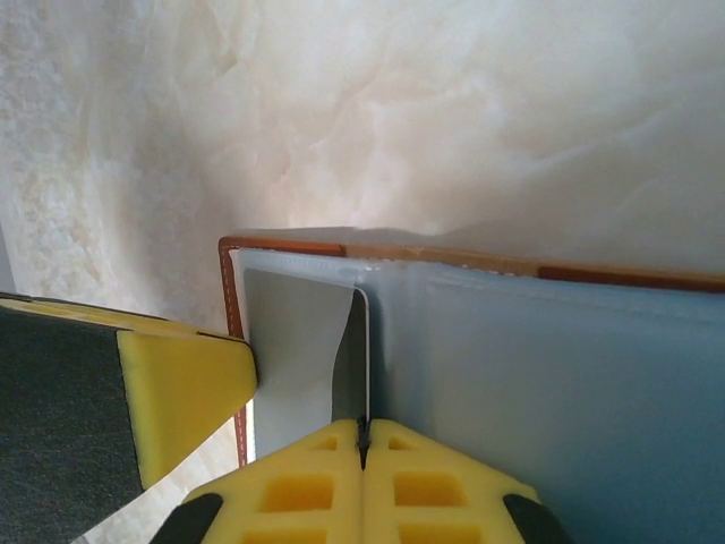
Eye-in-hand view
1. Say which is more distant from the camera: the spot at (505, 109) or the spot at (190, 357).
the spot at (190, 357)
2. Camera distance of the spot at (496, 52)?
69 millimeters
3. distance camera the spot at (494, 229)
76 millimeters
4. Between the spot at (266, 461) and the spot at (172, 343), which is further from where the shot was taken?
the spot at (172, 343)
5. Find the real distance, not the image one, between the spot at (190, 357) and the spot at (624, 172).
97 millimeters
